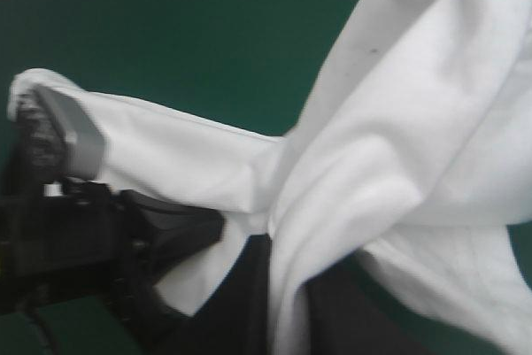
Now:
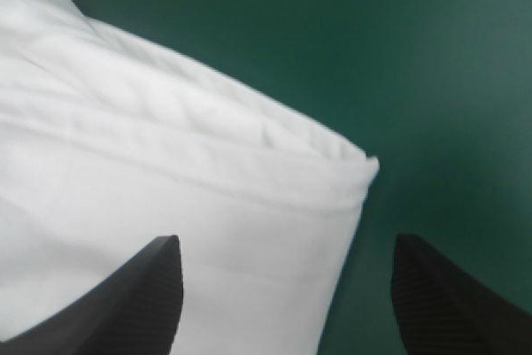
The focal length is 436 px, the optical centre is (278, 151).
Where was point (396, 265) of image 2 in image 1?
on the gripper
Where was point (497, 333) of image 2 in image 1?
on the gripper
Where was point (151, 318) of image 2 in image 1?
on the gripper
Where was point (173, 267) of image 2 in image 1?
on the gripper
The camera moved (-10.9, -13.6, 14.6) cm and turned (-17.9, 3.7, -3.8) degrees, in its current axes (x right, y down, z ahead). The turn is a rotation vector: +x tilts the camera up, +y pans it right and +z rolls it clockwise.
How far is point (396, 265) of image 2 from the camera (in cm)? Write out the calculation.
Match in image 1: it moves with the camera, so can't triangulate
Depth ≈ 11.7 cm
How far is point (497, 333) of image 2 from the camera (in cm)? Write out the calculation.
Match in image 1: it moves with the camera, so can't triangulate
Depth ≈ 7.3 cm
